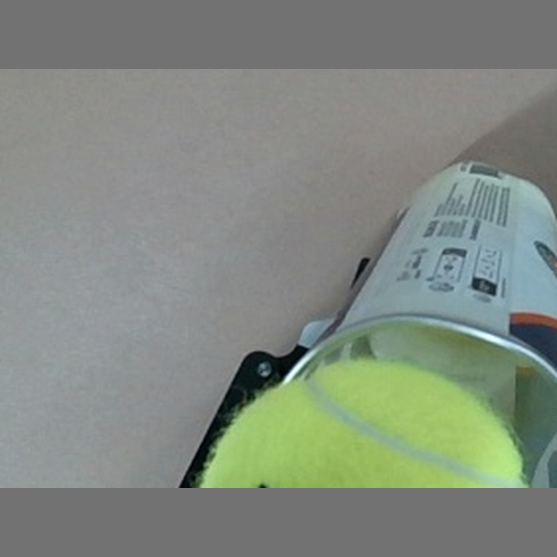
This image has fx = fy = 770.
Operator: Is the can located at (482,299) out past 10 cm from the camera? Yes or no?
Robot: Yes
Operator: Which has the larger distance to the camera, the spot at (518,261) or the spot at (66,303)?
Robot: Looking at the spot at (518,261) and the spot at (66,303), the one further back is the spot at (66,303).
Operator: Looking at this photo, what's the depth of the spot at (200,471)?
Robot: The camera is separated from the spot at (200,471) by 27.9 cm.
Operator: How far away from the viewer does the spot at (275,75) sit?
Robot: The distance between the lens and the spot at (275,75) is 35.8 cm.
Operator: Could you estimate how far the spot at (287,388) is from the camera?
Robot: Along the camera's viewing axis, the spot at (287,388) is 14.4 cm out.
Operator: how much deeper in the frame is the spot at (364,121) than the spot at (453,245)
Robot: Behind the spot at (453,245), at a greater camera distance, sits the spot at (364,121), by 14.3 cm.
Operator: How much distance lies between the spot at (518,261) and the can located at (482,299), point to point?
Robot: From the spot at (518,261) to the can located at (482,299) it is 3.5 cm.
